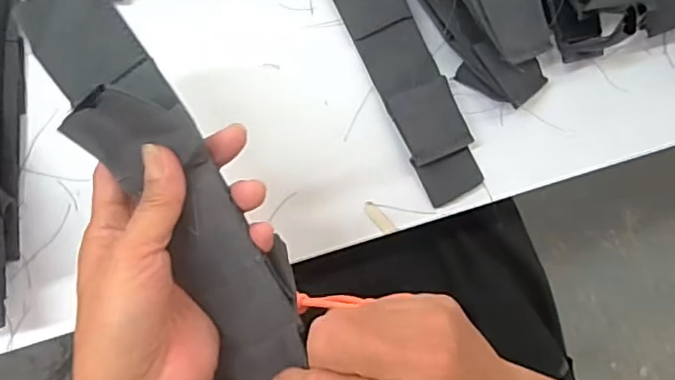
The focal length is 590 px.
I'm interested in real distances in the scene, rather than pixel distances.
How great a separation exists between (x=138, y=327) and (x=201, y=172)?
7.3cm

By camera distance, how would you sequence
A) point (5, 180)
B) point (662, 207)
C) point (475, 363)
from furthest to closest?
point (662, 207) > point (5, 180) > point (475, 363)

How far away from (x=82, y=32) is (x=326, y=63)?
188 millimetres

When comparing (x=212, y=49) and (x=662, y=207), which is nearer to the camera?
(x=212, y=49)

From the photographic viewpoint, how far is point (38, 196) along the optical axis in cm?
39.4

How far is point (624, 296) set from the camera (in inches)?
50.33

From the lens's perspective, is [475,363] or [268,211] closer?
[475,363]

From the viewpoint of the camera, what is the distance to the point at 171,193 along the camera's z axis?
10.17 inches

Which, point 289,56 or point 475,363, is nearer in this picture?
point 475,363

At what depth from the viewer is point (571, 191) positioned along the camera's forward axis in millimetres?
1262

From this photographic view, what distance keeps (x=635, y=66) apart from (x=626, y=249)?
0.947m

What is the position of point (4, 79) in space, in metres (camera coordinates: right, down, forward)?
(-0.220, -0.073, 0.372)

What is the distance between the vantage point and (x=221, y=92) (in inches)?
15.90

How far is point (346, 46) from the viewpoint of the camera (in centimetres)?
41.4

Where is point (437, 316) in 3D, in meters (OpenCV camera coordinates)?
(0.040, 0.051, 0.250)

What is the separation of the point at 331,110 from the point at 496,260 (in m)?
0.209

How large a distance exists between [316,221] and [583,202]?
1.004 metres

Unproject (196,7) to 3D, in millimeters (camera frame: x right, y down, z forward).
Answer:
(-101, -130, 406)

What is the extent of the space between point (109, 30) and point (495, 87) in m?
0.257

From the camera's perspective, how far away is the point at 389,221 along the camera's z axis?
42.2 centimetres

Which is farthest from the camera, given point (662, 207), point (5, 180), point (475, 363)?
point (662, 207)

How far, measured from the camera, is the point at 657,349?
1.300 m

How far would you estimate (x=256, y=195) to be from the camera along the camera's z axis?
263 mm
